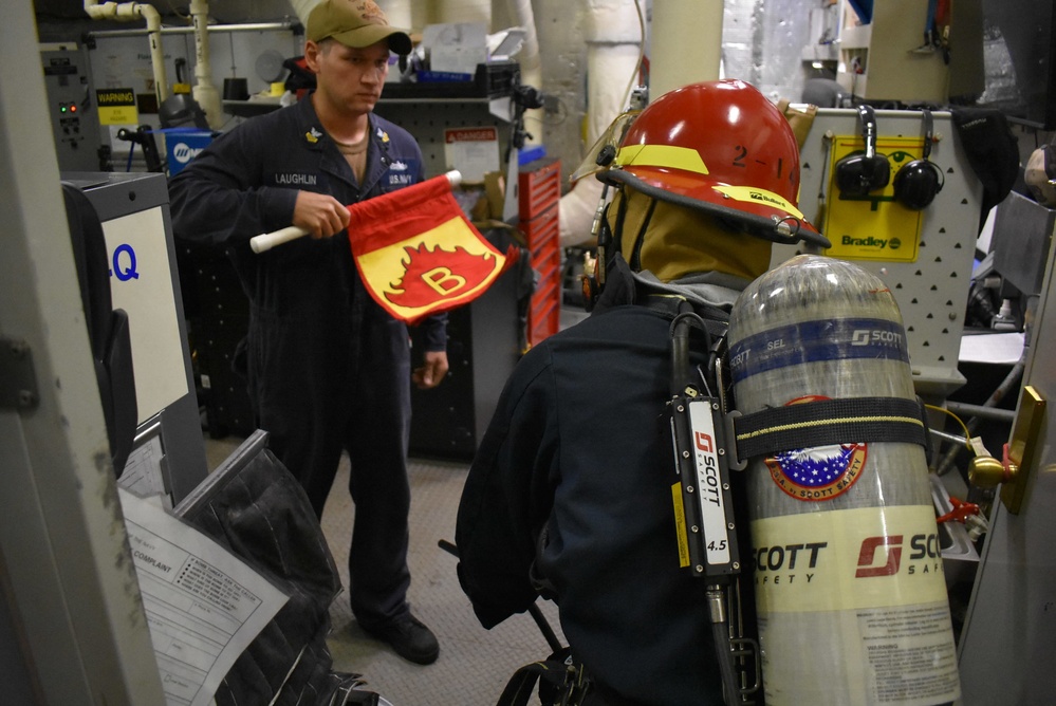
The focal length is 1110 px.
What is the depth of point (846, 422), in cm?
127.8
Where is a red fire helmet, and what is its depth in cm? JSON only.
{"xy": [719, 158], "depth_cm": 155.4}
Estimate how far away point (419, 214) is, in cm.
240.6
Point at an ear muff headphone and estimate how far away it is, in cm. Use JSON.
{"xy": [920, 175], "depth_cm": 196.2}
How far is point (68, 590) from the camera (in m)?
1.09
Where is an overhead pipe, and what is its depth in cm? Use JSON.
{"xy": [210, 29], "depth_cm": 406.7}
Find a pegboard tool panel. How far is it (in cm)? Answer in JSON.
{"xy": [915, 231], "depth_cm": 202.4}
